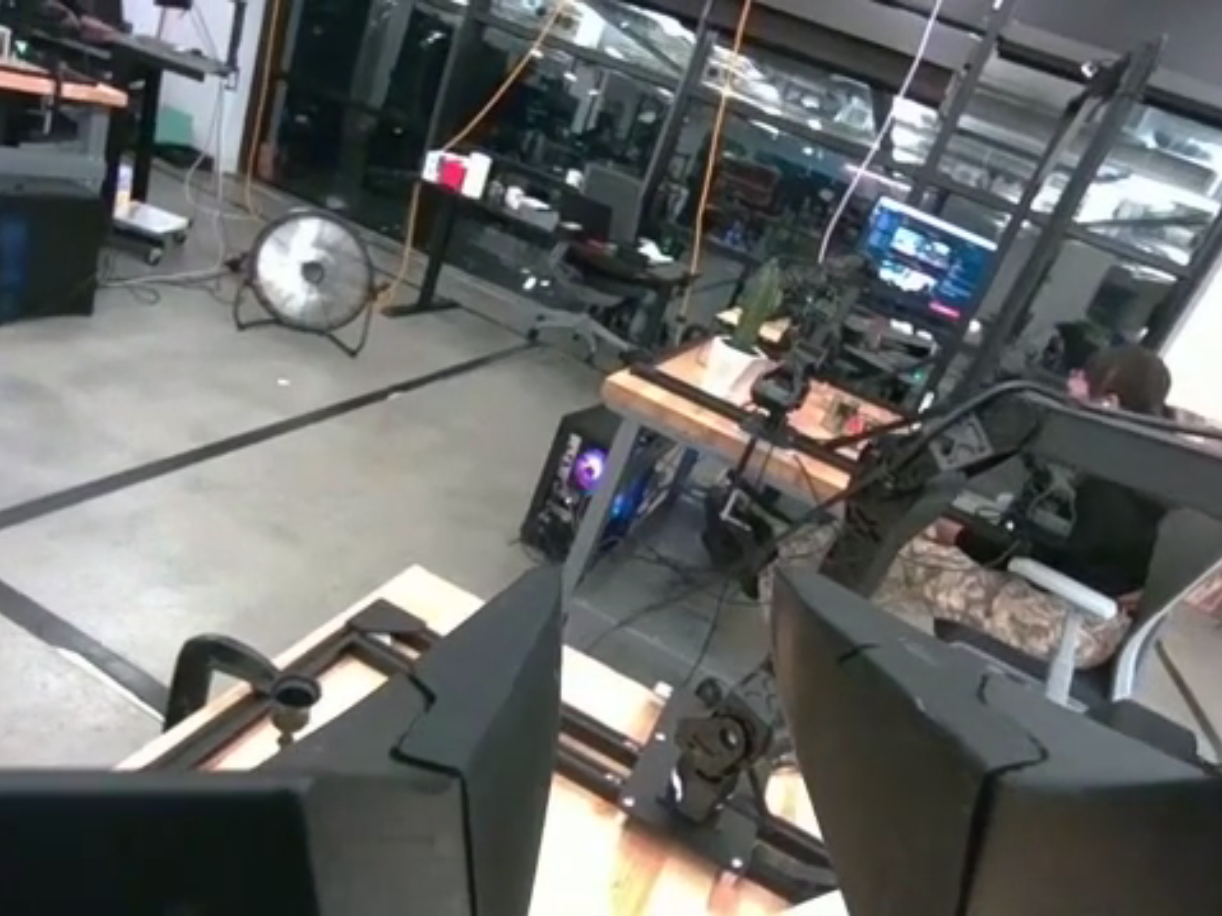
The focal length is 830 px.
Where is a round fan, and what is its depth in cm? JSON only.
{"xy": [312, 276], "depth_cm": 397.2}
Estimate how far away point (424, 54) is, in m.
4.987
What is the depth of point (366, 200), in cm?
535.5
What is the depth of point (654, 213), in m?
4.827
